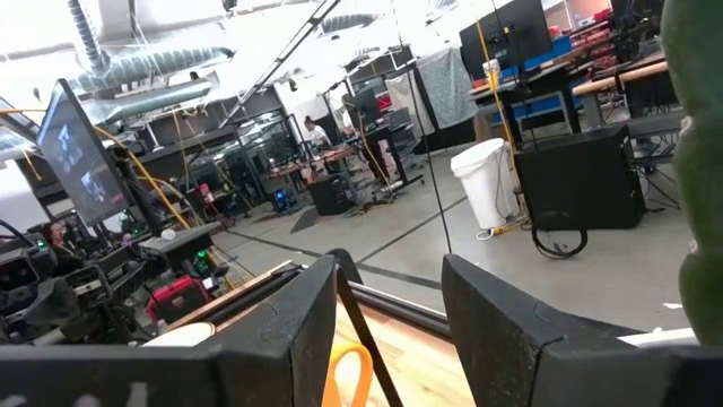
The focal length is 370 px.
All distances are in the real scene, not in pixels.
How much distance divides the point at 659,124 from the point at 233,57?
15.019 ft

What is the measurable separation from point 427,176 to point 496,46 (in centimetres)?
280.2

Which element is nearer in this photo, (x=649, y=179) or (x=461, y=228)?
(x=649, y=179)

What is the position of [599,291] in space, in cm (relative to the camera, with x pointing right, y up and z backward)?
(113.1, -40.2, -170.5)

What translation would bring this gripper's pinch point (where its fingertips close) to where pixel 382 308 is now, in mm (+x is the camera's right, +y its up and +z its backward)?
(24, -134, -435)

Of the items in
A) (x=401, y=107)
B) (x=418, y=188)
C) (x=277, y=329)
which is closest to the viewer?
(x=277, y=329)

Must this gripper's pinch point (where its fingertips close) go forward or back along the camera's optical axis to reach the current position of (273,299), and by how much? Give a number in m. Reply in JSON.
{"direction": "back", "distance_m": 0.033}

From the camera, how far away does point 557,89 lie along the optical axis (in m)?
2.671

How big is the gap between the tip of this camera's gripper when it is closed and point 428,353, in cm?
36.1

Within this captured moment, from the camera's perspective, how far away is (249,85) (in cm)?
547.8

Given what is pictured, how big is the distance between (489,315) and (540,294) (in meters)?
2.042

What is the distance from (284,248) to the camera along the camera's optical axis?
4569 mm

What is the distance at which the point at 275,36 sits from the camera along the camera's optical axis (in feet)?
15.932

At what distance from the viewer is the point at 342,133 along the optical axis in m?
5.510

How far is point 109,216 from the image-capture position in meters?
1.136

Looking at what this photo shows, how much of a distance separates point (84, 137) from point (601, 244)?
2424mm

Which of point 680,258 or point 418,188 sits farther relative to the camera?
point 418,188

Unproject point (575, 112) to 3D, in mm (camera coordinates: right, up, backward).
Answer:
(1633, 701, -2734)

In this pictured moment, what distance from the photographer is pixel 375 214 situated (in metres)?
4.597

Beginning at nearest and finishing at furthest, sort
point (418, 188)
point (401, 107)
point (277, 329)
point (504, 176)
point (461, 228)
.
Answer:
point (277, 329) < point (504, 176) < point (461, 228) < point (418, 188) < point (401, 107)

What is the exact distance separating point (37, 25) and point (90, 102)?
113.5cm

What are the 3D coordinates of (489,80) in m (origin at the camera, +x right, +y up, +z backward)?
(0.999, 0.951, -2.780)

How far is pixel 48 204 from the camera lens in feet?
14.663

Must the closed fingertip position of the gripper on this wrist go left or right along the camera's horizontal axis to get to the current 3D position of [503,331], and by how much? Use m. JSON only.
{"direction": "right", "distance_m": 0.018}

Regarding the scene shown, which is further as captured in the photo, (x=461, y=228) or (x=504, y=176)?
(x=461, y=228)

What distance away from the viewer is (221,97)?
5387mm

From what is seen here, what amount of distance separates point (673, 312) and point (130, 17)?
4887mm
